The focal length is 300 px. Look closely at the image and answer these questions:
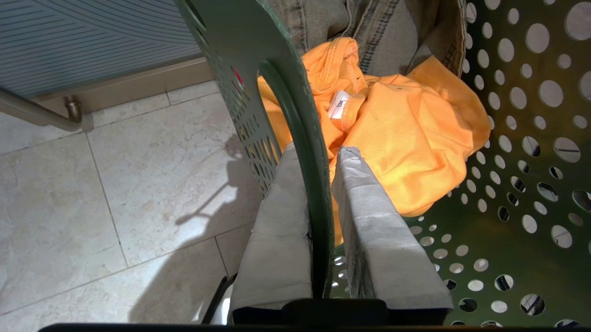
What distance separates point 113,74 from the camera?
545mm

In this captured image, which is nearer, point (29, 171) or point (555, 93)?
point (555, 93)

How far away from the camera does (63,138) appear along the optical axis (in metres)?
0.703

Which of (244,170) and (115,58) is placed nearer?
(115,58)

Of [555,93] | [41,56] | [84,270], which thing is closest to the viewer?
[555,93]

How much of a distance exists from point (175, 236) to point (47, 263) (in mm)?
283

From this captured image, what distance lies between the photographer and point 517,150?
22.2 centimetres

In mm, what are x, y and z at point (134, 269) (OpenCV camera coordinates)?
(-370, 233, 692)

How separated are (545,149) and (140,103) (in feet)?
2.561

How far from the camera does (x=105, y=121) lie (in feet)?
2.354

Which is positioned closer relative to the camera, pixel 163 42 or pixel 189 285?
pixel 163 42

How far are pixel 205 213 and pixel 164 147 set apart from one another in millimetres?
191

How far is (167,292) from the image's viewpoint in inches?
27.24

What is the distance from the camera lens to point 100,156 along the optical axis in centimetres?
70.9

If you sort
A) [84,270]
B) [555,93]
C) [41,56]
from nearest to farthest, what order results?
[555,93] → [41,56] → [84,270]

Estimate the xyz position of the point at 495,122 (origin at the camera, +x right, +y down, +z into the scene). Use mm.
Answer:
(161, -37, 236)

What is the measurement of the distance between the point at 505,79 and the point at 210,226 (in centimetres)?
65.4

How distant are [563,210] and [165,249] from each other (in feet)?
2.359

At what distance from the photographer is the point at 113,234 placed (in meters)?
0.694

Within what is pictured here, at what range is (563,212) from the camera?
0.654ft

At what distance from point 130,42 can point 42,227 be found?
1.657 feet

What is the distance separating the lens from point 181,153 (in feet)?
2.425

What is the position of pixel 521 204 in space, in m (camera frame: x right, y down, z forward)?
(0.177, 0.027, 0.230)
